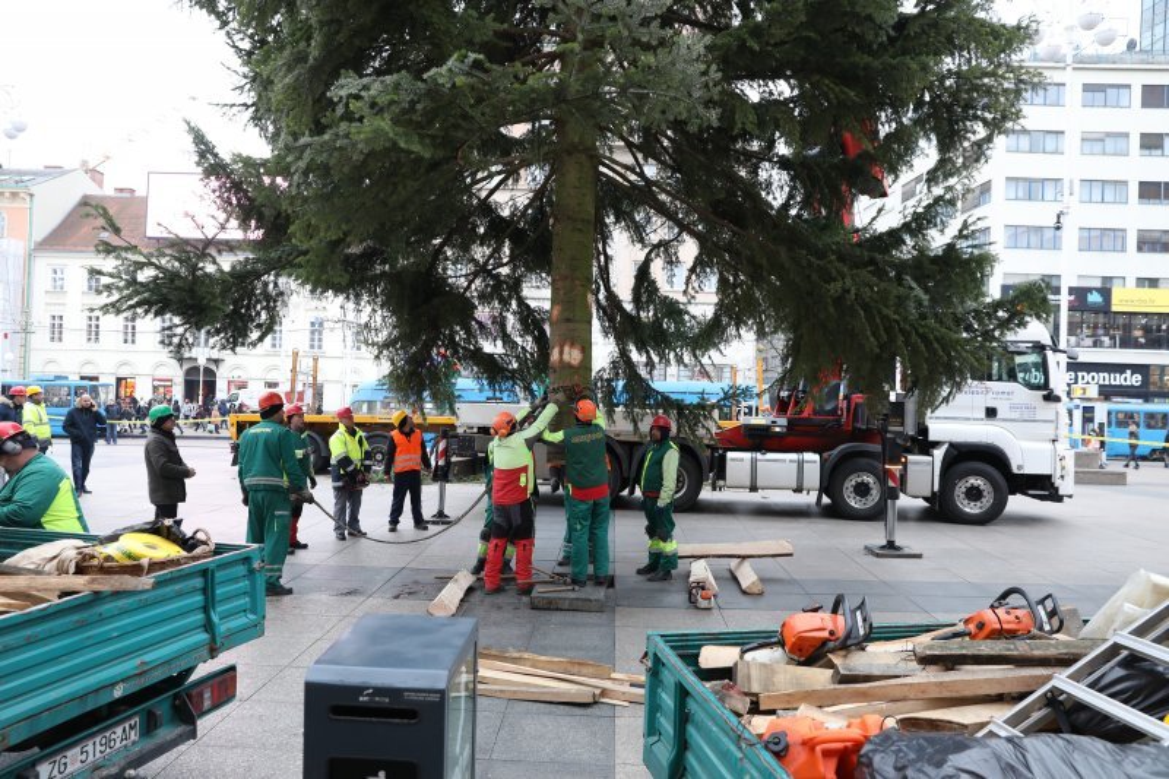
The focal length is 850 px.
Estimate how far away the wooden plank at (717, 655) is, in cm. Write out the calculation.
Opposite edges: (697, 657), (739, 657)
Actual span ≈ 18.7 cm
Span in the image = 739 − 697 = 42 px
Depth = focal length × actual span ÷ span in the image = 850 × 18.7 ÷ 42 = 378.5 cm
